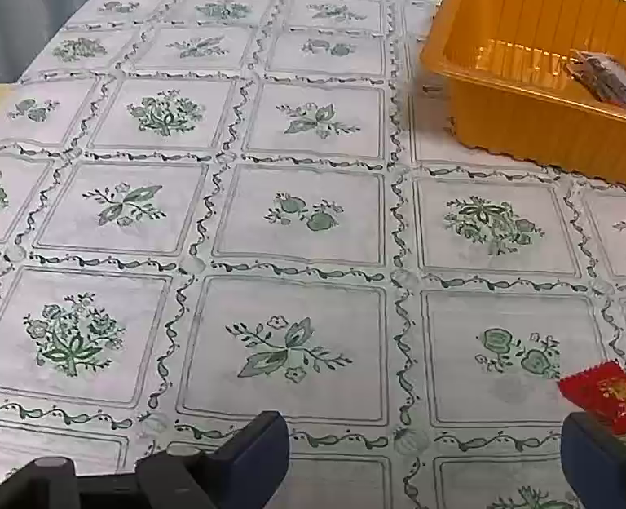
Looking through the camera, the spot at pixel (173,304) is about 27 cm away.
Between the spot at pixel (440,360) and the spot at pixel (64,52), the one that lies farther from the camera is the spot at pixel (64,52).
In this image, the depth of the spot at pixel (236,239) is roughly 31 cm.
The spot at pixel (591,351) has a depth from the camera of 25 cm.
